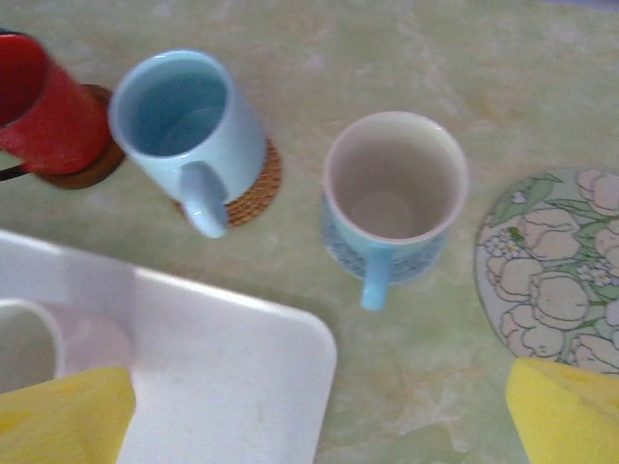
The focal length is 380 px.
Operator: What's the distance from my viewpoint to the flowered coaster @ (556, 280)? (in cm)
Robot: 29.9
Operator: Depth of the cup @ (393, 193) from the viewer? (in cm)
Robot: 32.0
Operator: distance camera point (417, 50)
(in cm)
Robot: 36.7
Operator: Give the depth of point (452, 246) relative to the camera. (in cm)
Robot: 31.4
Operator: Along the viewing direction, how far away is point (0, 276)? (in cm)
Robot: 33.8
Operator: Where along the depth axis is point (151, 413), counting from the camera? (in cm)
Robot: 29.8
